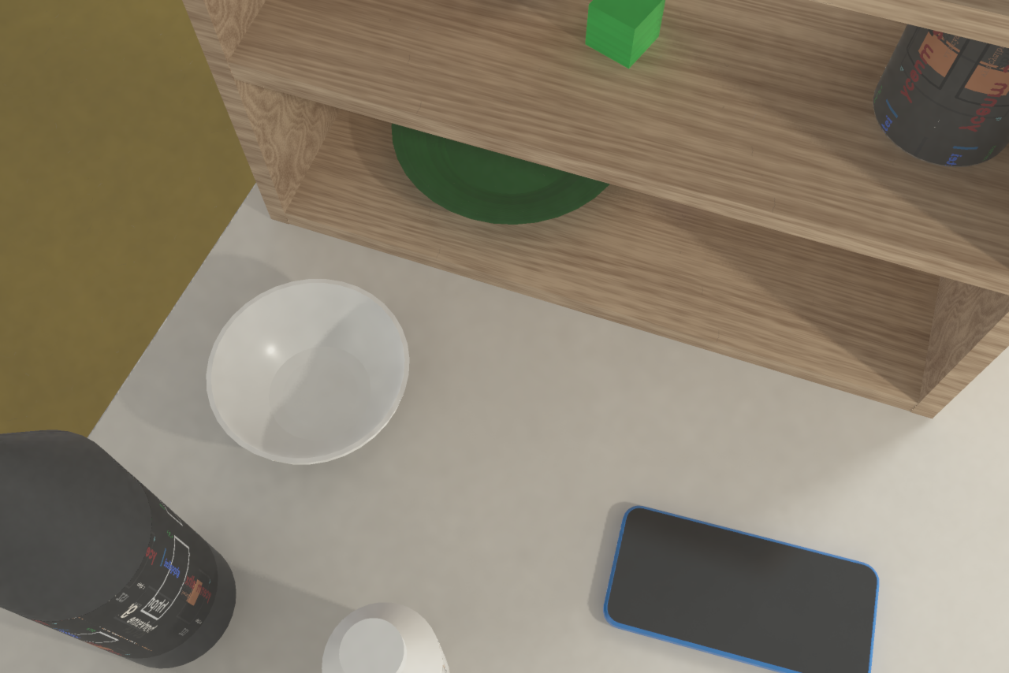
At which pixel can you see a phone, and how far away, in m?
(741, 595), 0.564 m

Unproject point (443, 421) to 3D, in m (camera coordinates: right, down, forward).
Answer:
(-0.040, 0.055, 0.623)

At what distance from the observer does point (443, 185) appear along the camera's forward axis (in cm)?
67.3

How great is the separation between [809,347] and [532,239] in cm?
19.9

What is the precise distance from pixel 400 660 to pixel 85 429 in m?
1.047

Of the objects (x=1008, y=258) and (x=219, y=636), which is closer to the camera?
(x=1008, y=258)

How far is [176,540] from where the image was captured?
0.475m

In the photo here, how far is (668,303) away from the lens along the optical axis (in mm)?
644

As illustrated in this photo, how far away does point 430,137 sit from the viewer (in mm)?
697

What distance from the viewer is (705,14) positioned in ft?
1.827

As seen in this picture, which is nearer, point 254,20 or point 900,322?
point 254,20

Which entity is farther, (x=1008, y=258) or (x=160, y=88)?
(x=160, y=88)

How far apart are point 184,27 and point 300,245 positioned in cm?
117.0

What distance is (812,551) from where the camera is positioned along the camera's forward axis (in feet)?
1.887

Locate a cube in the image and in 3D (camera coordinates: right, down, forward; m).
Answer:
(623, 27), at (0.064, -0.166, 0.517)

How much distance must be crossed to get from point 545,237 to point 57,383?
0.978 meters

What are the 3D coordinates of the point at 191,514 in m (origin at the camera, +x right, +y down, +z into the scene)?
(-0.195, 0.111, 0.597)

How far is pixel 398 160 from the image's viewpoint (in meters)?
0.673

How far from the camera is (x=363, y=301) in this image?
61.9 centimetres
